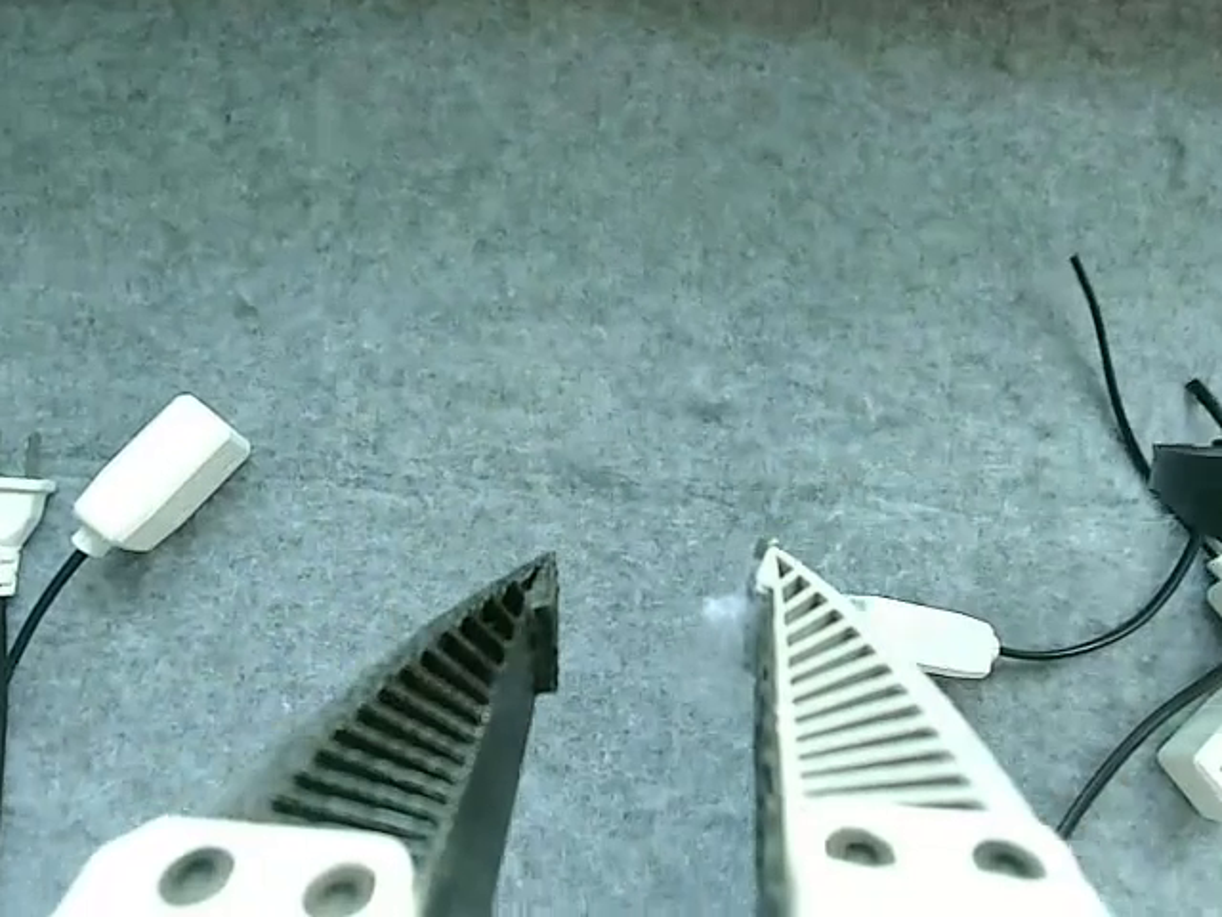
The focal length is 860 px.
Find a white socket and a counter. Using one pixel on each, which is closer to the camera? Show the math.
White socket: at (163, 472), depth ≈ 25.9 cm
Counter: at (631, 230), depth ≈ 32.6 cm
Comparison: 25.9 < 32.6
Answer: white socket
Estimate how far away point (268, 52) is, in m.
0.32
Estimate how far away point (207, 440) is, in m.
0.26
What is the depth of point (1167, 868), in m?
0.30
